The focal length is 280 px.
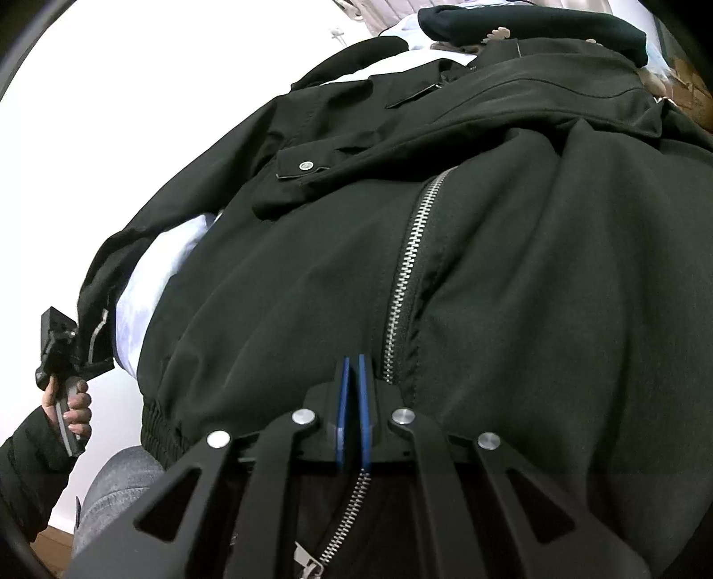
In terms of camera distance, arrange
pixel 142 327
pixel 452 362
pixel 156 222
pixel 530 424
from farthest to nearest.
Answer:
pixel 156 222, pixel 142 327, pixel 452 362, pixel 530 424

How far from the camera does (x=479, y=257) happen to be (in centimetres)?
11.1

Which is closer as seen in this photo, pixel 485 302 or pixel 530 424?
pixel 530 424

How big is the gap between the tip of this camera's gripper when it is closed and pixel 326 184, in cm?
16.3

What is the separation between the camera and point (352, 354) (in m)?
0.122

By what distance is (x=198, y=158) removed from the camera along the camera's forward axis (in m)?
0.316

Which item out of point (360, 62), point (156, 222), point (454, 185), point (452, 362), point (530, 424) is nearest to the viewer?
point (530, 424)

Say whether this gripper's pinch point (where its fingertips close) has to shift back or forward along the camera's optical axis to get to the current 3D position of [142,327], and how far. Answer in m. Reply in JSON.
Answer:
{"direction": "forward", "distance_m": 0.101}

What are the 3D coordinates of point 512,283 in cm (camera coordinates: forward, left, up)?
(9.8, -6.3, 0.5)

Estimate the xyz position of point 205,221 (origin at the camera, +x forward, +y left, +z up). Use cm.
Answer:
(30.3, 19.5, 9.7)

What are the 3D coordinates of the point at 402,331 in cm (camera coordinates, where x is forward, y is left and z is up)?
(11.6, -2.0, -1.5)

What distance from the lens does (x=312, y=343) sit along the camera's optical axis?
125 mm

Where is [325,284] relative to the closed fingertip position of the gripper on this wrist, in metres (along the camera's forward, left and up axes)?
(0.003, 0.016, 0.042)

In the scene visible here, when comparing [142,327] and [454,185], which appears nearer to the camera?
[454,185]

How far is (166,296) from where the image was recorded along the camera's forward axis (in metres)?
0.224

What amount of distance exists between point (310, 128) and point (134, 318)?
1.109 feet

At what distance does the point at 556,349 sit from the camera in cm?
8.1

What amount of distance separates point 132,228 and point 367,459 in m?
0.396

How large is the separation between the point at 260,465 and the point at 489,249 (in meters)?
0.116

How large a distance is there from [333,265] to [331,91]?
354mm

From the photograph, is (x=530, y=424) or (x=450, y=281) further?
(x=450, y=281)

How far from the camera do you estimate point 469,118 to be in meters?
0.138

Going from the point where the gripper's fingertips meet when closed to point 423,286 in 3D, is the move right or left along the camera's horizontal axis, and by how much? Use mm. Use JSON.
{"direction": "right", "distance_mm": 27}

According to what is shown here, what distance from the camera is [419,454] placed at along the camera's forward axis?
0.203ft

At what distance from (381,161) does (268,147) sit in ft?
0.762

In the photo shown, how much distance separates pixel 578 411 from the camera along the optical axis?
0.067 metres
